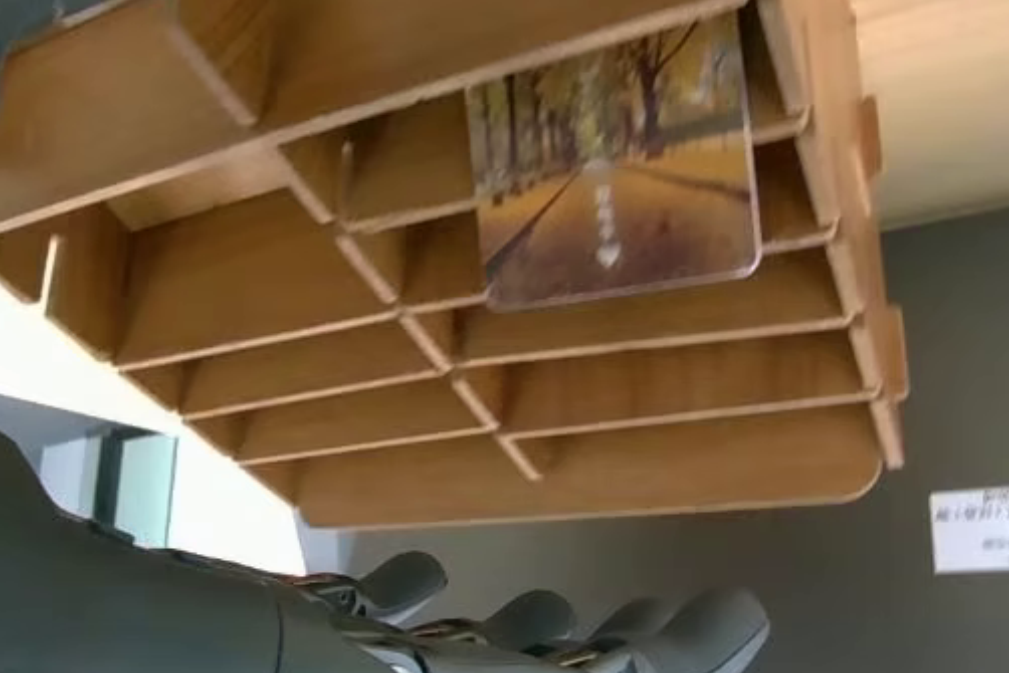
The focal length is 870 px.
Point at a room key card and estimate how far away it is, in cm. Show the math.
Pixel: (618, 169)
Edges: (471, 181), (750, 143)
Size in pixels = √((750 − 471)² + (181 − 143)²) = 282 px
Actual size ≈ 6.1 cm
Depth = focal length × actual size ÷ size in pixels = 870 × 6.1 ÷ 282 = 18.8 cm
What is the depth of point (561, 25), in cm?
16.1
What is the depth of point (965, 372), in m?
0.332
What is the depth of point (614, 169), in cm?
17.8
